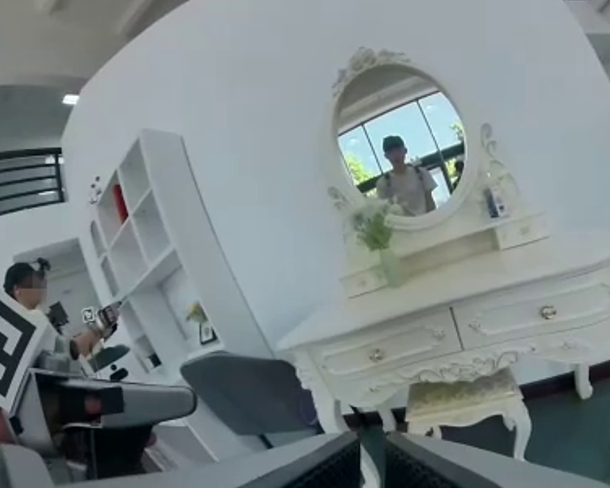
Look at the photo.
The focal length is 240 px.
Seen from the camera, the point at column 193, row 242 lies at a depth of 1.22 m.
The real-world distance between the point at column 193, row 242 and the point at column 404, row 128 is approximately 1.02 m.
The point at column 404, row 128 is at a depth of 0.85 m.
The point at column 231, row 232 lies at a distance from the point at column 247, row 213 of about 0.15 m.
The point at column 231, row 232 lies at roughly 1.28 m from the camera.
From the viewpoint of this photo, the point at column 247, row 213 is 1.21 m away.
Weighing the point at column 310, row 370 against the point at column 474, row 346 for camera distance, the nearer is the point at column 474, row 346.
